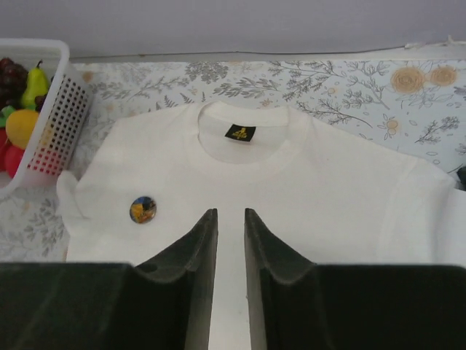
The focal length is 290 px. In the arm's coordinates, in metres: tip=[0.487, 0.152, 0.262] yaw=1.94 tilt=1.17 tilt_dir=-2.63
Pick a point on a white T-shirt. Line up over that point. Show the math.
White T-shirt: pixel (346, 200)
Spot straight below the gripper: (293, 242)
Offset right in the image ≈ 0.071 m
Offset up in the image ≈ 0.051 m
Image right, in the arm's axes = (cos(yaw), sin(yaw)) = (cos(1.94), sin(1.94)) = (-0.361, 0.933)
Image up, in the arm's axes = (-sin(yaw), cos(yaw)) = (-0.933, -0.361)
Move = offset right × image right + offset up × image up = 0.071 × (-0.361, 0.933) + 0.051 × (-0.933, -0.361) = (-0.073, 0.048) m
Goal = tip + move = (0.487, 0.152) + (-0.073, 0.048) = (0.414, 0.200) m
Distance to move = √((-0.073)² + 0.048²) = 0.087 m
Lined up before the move (within 0.02 m)? 0.087 ≥ 0.02, so no
